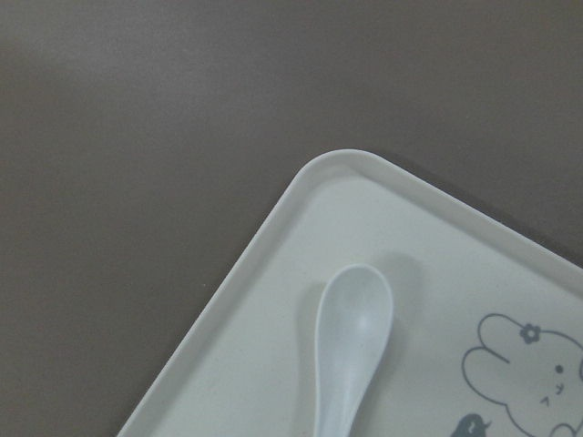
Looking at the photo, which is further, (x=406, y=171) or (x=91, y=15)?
(x=91, y=15)

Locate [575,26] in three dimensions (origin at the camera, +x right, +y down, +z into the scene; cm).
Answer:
(18.2, -12.5, 26.9)

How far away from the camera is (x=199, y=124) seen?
0.840 feet

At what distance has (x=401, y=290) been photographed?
225 mm

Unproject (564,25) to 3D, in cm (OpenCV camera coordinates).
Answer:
(17.5, -12.5, 27.0)

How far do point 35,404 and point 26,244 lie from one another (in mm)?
86

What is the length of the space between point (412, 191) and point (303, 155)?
0.065 metres

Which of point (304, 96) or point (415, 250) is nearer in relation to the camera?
point (415, 250)

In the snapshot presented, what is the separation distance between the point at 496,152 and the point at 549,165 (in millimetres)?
31

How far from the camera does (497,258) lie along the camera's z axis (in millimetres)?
228

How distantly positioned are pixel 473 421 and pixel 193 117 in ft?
0.735

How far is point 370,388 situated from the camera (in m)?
0.211

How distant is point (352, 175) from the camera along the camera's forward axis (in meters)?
0.243

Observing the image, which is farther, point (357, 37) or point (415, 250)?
point (357, 37)

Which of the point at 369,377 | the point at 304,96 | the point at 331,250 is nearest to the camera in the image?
the point at 369,377

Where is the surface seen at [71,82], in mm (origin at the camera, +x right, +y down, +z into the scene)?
(-139, -88, 267)

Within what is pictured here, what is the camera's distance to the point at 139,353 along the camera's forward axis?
21.9cm

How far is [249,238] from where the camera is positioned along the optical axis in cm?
23.5

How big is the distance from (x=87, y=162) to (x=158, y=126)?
47 millimetres

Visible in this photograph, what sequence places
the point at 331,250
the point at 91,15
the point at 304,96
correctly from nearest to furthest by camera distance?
the point at 331,250 → the point at 304,96 → the point at 91,15

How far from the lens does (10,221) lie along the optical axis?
0.241 meters

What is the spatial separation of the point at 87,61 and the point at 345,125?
0.170 m

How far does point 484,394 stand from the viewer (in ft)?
0.686
